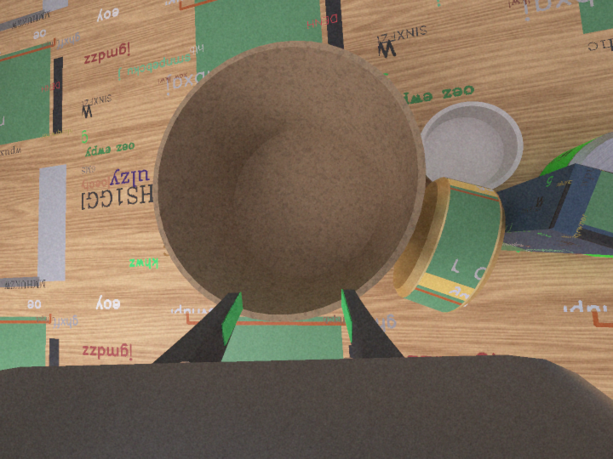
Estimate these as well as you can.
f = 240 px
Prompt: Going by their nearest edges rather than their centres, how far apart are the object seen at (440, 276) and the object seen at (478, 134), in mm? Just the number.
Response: 11

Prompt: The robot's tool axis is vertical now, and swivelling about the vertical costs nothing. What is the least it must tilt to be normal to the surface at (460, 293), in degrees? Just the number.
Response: 37

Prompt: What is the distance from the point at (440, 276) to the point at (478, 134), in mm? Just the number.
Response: 144

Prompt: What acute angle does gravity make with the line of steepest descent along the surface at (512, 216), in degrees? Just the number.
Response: 0

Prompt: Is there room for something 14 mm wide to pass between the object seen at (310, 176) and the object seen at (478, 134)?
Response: yes

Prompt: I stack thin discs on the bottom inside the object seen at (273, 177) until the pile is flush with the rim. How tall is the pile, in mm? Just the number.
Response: 81

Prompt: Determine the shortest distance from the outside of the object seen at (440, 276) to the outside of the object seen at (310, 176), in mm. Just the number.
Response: 8

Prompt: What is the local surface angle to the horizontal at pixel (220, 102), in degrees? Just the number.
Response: 87

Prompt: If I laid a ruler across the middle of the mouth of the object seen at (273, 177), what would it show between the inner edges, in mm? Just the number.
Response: 162

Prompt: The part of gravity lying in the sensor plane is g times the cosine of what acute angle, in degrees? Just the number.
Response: 78

